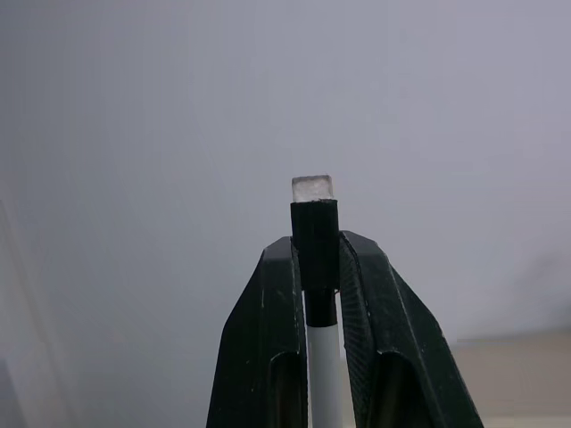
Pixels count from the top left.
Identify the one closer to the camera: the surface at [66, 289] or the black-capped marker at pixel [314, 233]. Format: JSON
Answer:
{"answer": "black-capped marker at pixel [314, 233]"}
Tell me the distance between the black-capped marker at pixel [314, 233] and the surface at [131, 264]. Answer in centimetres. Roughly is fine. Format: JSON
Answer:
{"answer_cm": 77}
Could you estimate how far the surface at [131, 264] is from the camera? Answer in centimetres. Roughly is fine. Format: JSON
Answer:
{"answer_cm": 77}
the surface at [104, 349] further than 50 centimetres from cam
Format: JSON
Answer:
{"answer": true}
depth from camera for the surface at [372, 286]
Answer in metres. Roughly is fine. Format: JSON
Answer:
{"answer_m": 0.07}
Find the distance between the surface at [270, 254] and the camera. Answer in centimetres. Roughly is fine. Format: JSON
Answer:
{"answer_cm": 9}
